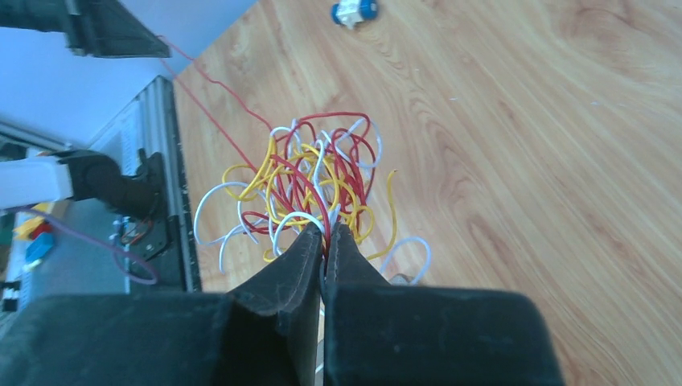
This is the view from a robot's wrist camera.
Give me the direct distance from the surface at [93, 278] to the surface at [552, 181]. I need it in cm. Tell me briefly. About 73.6 cm, straight-line.
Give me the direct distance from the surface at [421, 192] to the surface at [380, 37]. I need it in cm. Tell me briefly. About 22.7 cm, straight-line.
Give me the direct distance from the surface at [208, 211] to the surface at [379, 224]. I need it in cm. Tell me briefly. About 28.5 cm, straight-line.
